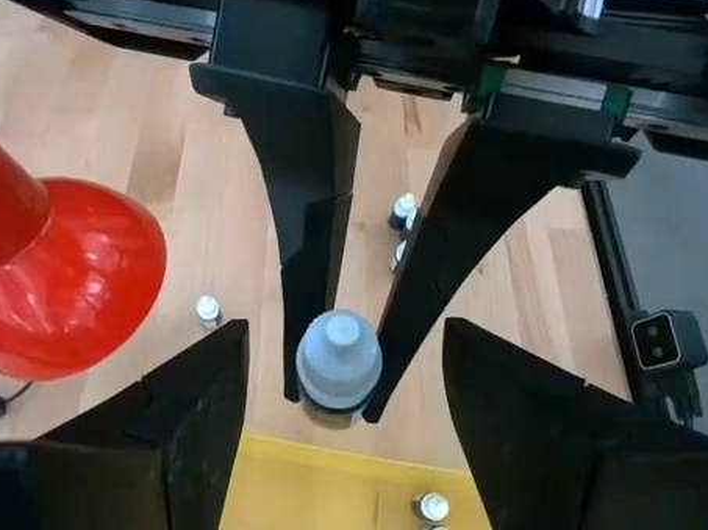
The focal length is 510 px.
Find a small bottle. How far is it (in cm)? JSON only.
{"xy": [339, 358], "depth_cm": 10.0}
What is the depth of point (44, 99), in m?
0.535
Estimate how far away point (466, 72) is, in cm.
10.8
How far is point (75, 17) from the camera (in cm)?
12.3
